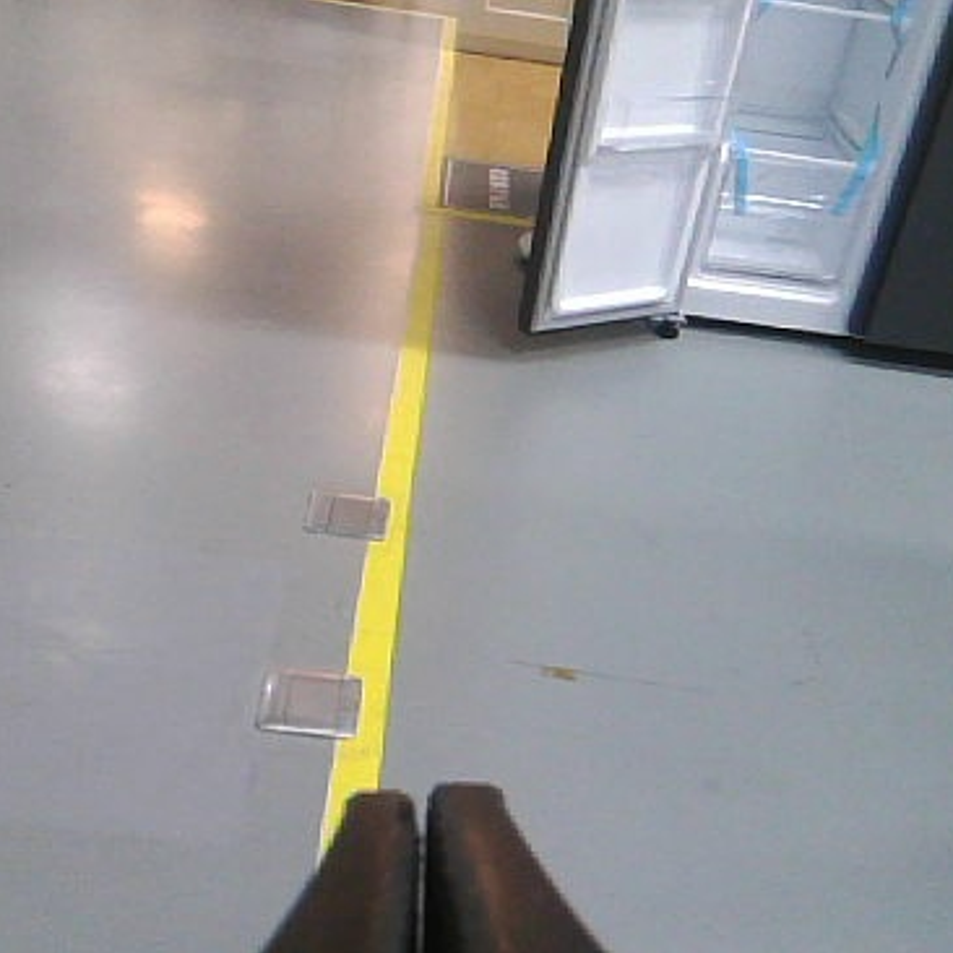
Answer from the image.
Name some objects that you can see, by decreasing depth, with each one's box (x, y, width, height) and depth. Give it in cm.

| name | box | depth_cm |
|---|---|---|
| metal floor plate | [305, 490, 86, 52] | 190.2 |
| metal floor plate | [258, 669, 104, 70] | 153.0 |

